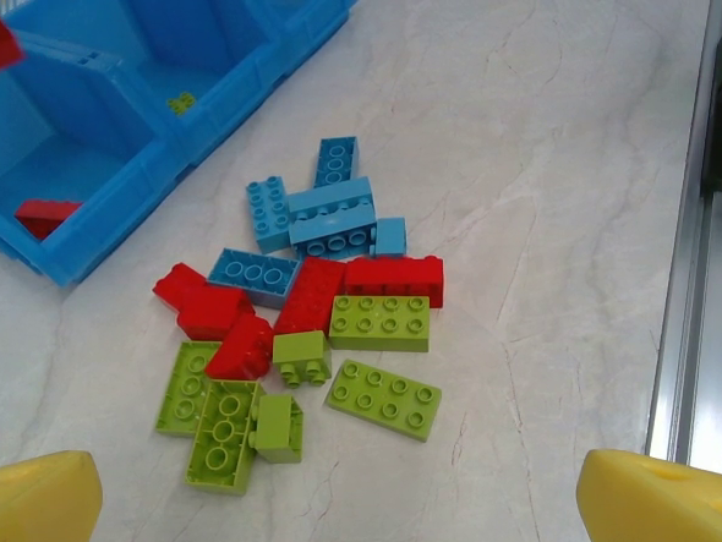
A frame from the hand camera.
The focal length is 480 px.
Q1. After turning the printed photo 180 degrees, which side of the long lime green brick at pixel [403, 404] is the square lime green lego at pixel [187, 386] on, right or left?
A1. right

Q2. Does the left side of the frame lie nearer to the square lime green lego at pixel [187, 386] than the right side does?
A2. yes

